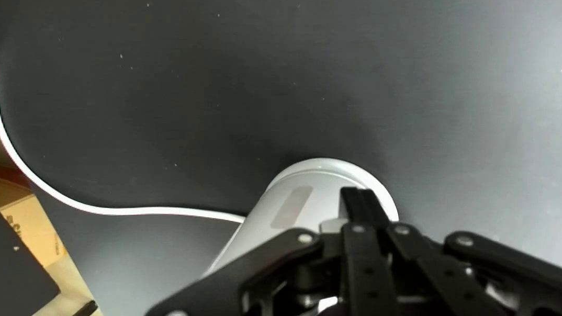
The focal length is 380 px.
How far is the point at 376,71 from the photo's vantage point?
0.325m

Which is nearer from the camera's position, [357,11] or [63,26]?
[357,11]

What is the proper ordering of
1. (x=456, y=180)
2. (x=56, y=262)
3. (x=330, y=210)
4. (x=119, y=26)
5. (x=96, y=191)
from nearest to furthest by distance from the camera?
1. (x=330, y=210)
2. (x=456, y=180)
3. (x=119, y=26)
4. (x=96, y=191)
5. (x=56, y=262)

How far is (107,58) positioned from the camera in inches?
15.69

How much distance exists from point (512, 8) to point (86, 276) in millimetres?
556

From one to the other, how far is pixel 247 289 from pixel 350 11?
0.277 metres

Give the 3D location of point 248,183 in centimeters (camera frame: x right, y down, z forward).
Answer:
(-3.3, 2.7, 39.3)

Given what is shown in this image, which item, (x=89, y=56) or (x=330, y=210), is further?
(x=89, y=56)

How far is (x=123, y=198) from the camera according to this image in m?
0.449

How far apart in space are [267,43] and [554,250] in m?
0.308

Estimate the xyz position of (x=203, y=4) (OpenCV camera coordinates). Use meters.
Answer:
(-0.070, -0.138, 0.352)

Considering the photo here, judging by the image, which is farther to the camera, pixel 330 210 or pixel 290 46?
pixel 290 46

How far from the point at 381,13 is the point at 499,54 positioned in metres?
0.096

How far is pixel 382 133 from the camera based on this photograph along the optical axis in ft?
1.108

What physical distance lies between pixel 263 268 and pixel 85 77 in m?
0.386

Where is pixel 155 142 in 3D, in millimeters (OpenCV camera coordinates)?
(-133, -16, 412)

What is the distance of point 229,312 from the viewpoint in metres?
0.088

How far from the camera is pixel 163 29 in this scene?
37.1cm

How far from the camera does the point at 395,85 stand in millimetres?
324

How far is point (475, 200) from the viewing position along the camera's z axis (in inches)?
12.99

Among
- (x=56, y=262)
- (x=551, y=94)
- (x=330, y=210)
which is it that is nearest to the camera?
(x=330, y=210)

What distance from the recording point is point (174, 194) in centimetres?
42.6

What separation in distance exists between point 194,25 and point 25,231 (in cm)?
132.7
